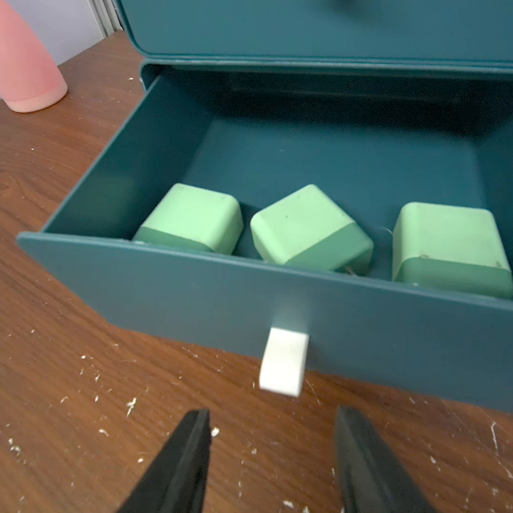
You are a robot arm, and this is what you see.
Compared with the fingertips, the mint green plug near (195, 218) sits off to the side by 3 cm left.
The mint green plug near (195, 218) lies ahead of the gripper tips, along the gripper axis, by 8 cm.
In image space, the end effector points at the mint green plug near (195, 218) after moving up.
